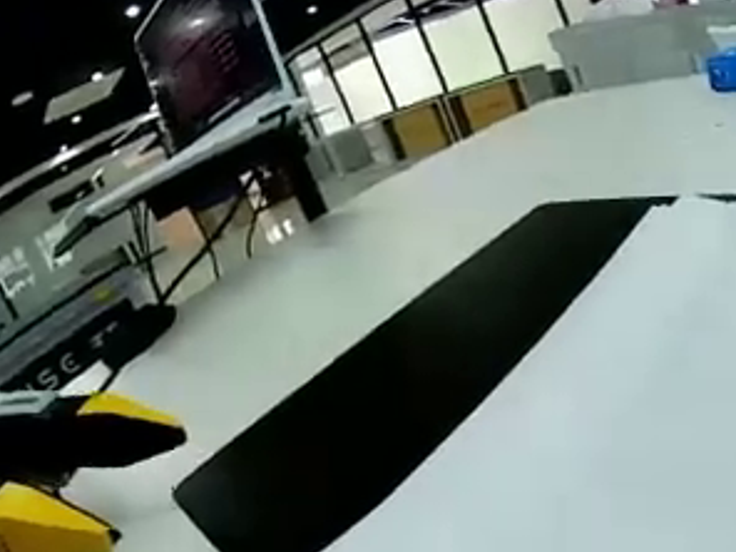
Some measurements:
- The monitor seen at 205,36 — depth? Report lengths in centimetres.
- 58.3 centimetres
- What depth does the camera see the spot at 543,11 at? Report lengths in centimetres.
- 499.2 centimetres
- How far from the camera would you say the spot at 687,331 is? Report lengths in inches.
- 6.5 inches
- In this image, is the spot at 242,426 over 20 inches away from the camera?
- nope
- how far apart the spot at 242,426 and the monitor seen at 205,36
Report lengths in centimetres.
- 52.6 centimetres
